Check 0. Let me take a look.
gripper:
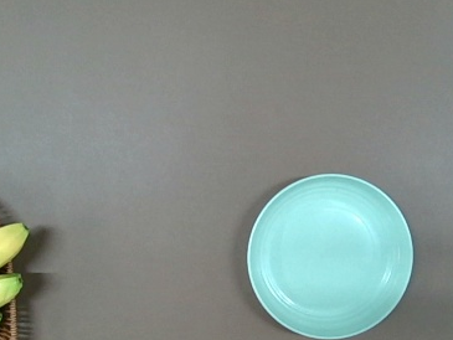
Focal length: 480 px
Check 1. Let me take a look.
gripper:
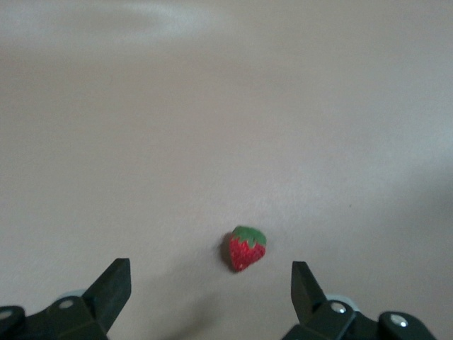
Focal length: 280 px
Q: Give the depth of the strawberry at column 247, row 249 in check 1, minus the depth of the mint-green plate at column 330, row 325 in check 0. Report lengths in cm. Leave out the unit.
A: -37.5
